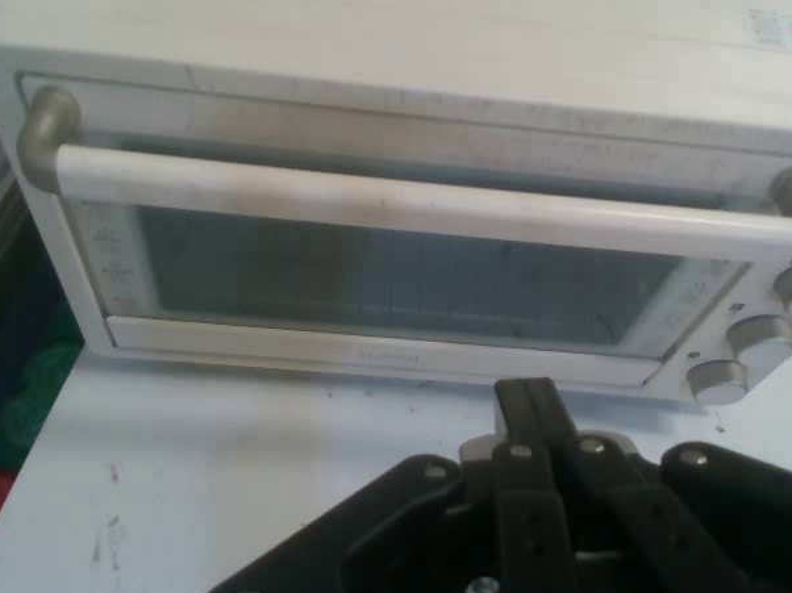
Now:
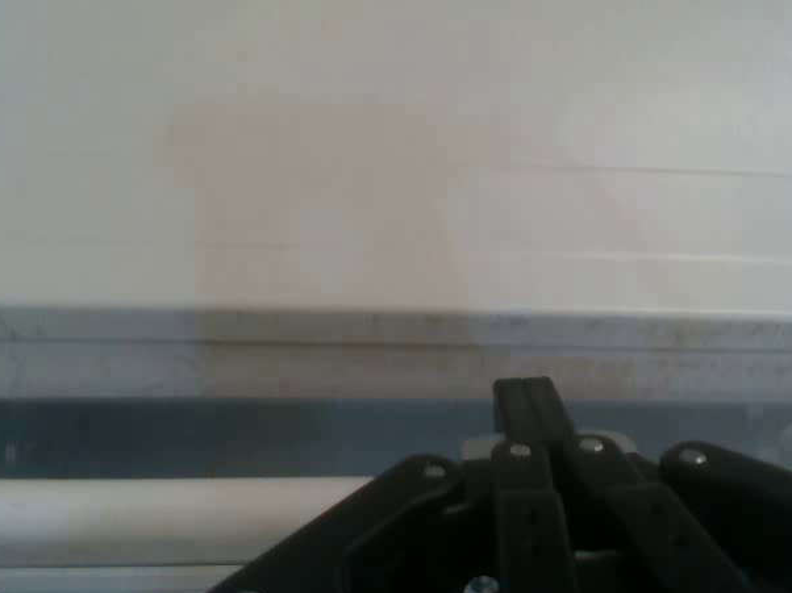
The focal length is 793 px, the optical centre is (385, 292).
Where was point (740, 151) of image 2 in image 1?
[643, 23]
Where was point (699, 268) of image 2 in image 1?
[602, 84]
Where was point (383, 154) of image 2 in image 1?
[415, 6]
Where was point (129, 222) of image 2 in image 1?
[263, 30]
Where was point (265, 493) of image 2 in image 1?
[336, 180]
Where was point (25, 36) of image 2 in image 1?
out of view
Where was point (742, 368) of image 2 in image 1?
[627, 153]
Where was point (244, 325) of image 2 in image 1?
[327, 93]
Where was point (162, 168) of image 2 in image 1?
[281, 3]
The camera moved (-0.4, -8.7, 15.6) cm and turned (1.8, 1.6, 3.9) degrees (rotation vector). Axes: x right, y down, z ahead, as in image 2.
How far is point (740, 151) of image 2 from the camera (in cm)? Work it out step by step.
Same point in image 1: (643, 23)
Lens distortion: small
With the camera's turn undone = (643, 23) rotated by (-1.8, -1.6, -3.9) degrees = (599, 37)
Shift in x = 599 − 740 = -141 px
Pixels from centre = 599 − 385 = 214 px
Depth = (focal length × move right − pixels from centre × move ahead) / shift = (793 × (-0.4) − 214 × 15.6) / (-141) = (-317.2 − 3338.4) / (-141) = -3655.6 / (-141) = 25.9 cm
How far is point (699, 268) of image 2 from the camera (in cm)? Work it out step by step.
Same point in image 1: (602, 84)
Lens distortion: small
With the camera's turn undone = (602, 84) rotated by (-1.8, -1.6, -3.9) degrees = (563, 98)
Shift in y = 98 − 268 = -170 px
Pixels from centre = 98 − 292 = -194 px
Depth = (focal length × move down − pixels from centre × move ahead) / shift = (793 × (-8.7) − (-194) × 15.6) / (-170) = (-6899.1 − (-3026.4)) / (-170) = -3872.7 / (-170) = 22.8 cm
